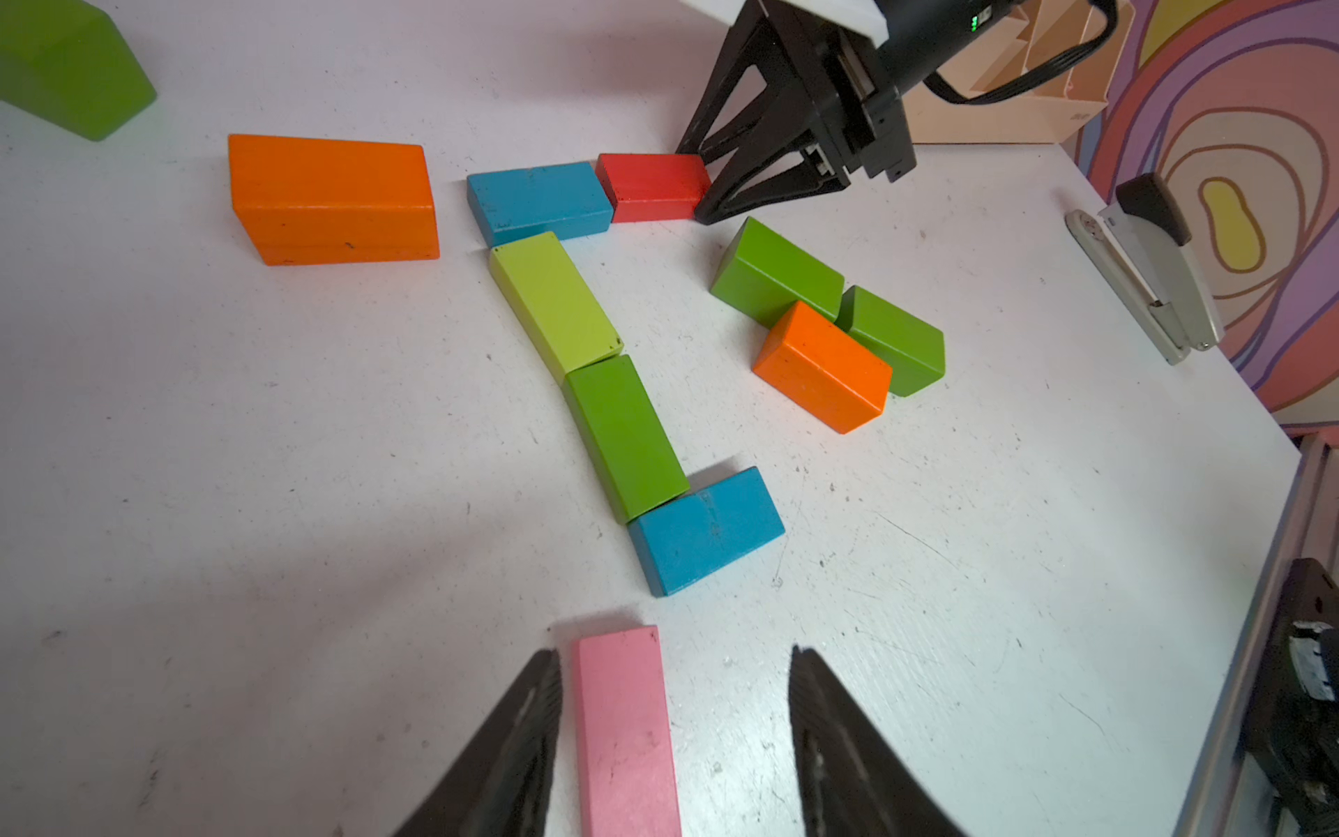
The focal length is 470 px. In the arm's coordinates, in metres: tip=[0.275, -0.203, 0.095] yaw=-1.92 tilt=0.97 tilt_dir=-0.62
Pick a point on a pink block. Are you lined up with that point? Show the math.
Pink block: at (623, 725)
Spot straight below the gripper: (595, 668)
Offset right in the picture ~ 0.010 m
Offset up in the picture ~ -0.016 m
Picture right, in the arm's axes = (cos(yaw), sin(yaw)) = (cos(-1.92), sin(-1.92)) = (-0.342, -0.940)
Picture up, in the arm's axes = (-sin(yaw), cos(yaw)) = (0.940, -0.342)
Move = offset right * picture right + offset up * picture up = 0.010 * (-0.342, -0.940) + (-0.016) * (0.940, -0.342) = (-0.018, -0.004) m
Goal = tip + move = (0.275, -0.203) + (-0.018, -0.004) = (0.257, -0.207) m
Distance to move = sqrt((-0.018)**2 + (-0.004)**2) = 0.018 m
Lined up (within 0.02 m)? 0.018 < 0.02, so yes
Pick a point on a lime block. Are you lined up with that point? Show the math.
Lime block: at (555, 305)
Spot straight below the gripper: (595, 668)
Offset right in the picture ~ -0.027 m
Offset up in the picture ~ 0.126 m
Picture right, in the arm's axes = (cos(yaw), sin(yaw)) = (cos(-1.92), sin(-1.92)) = (-0.342, -0.940)
Picture up, in the arm's axes = (-sin(yaw), cos(yaw)) = (0.940, -0.342)
Move = offset right * picture right + offset up * picture up = -0.027 * (-0.342, -0.940) + 0.126 * (0.940, -0.342) = (0.128, -0.018) m
Goal = tip + move = (0.275, -0.203) + (0.128, -0.018) = (0.403, -0.221) m
Distance to move = sqrt(0.128**2 + (-0.018)**2) = 0.129 m
Lined up (within 0.02 m)? 0.129 >= 0.02, so no
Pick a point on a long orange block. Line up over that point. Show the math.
Long orange block: at (329, 196)
Spot straight below the gripper: (595, 668)
Offset right in the picture ~ -0.108 m
Offset up in the picture ~ 0.138 m
Picture right, in the arm's axes = (cos(yaw), sin(yaw)) = (cos(-1.92), sin(-1.92)) = (-0.342, -0.940)
Picture up, in the arm's axes = (-sin(yaw), cos(yaw)) = (0.940, -0.342)
Move = offset right * picture right + offset up * picture up = -0.108 * (-0.342, -0.940) + 0.138 * (0.940, -0.342) = (0.167, 0.054) m
Goal = tip + move = (0.275, -0.203) + (0.167, 0.054) = (0.442, -0.149) m
Distance to move = sqrt(0.167**2 + 0.054**2) = 0.176 m
Lined up already (within 0.02 m)? 0.176 >= 0.02, so no
